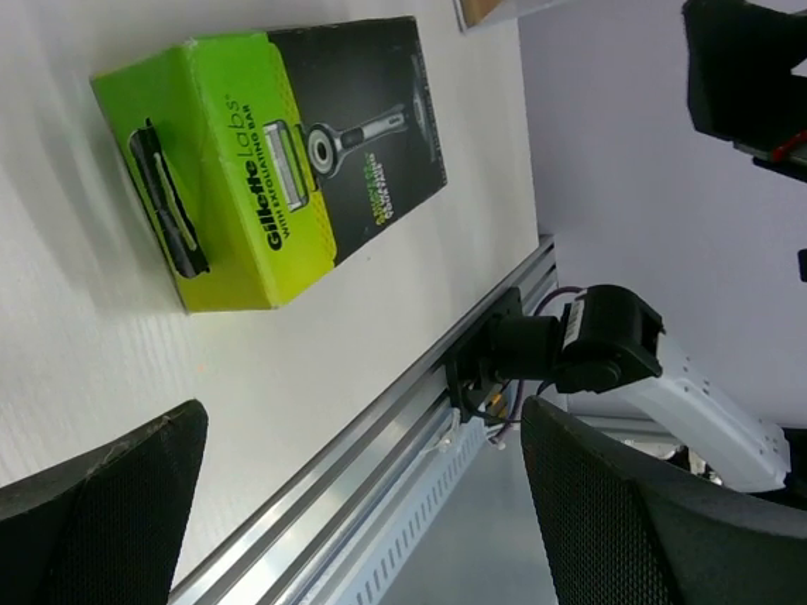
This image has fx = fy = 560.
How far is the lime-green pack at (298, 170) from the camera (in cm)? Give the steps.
Real size ~ 9.5 cm
Opposite edges: (245, 34), (335, 264)
Size in pixels = sqrt((335 - 245)**2 + (264 - 34)**2) = 247 px
Distance = focal length * real size / size in pixels = 560 * 9.5 / 247 = 21.5 cm
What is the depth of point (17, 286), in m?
0.18
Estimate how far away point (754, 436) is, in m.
0.50
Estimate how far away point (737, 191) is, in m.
0.66
